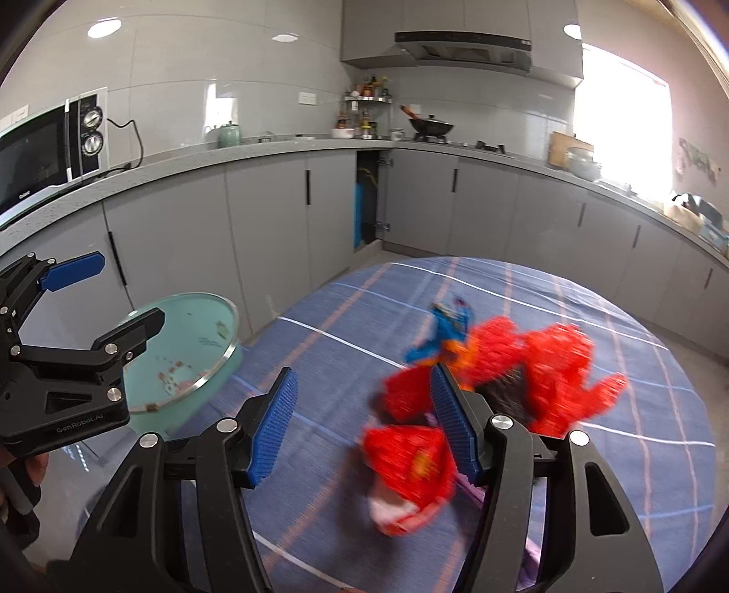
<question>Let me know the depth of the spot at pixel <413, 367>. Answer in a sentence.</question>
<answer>The spot at pixel <413, 367> appears at a camera distance of 197 mm.</answer>
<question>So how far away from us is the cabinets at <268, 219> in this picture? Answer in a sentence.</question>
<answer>The z-distance from the camera to the cabinets at <268, 219> is 951 mm.</answer>
